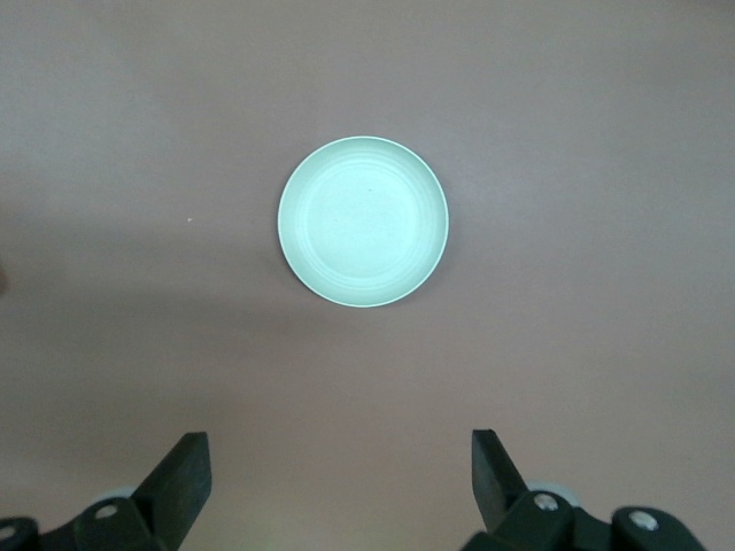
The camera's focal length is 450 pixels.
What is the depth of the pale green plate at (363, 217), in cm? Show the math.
Actual span ≈ 22.6 cm
Opposite edges: (362, 137), (362, 307)
Apparent span = 307 − 137 = 170 px
Depth = focal length × actual span / apparent span = 450 × 22.6 / 170 = 59.8 cm
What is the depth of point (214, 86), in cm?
58.3
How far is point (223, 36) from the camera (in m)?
0.57
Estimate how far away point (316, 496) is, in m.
0.67
